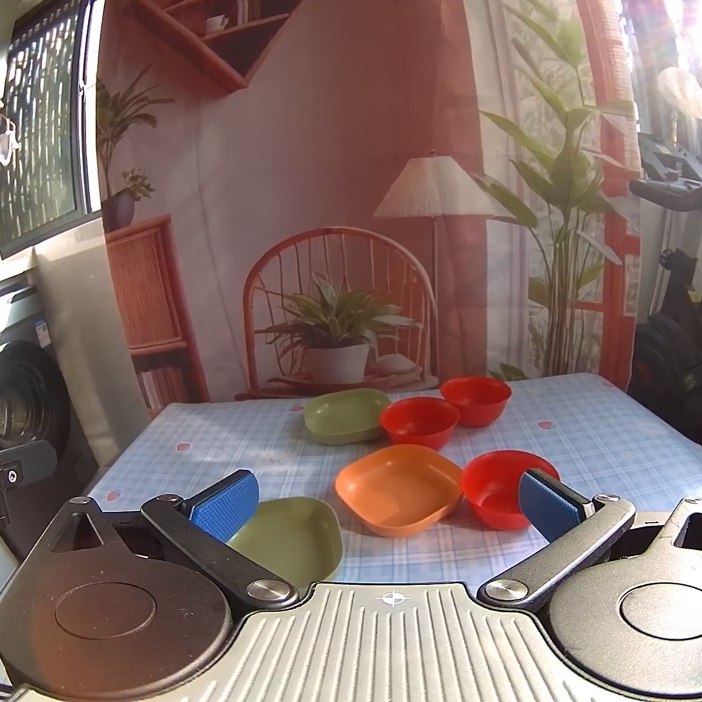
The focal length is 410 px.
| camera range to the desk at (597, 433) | 576 mm |
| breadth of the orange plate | 140 mm |
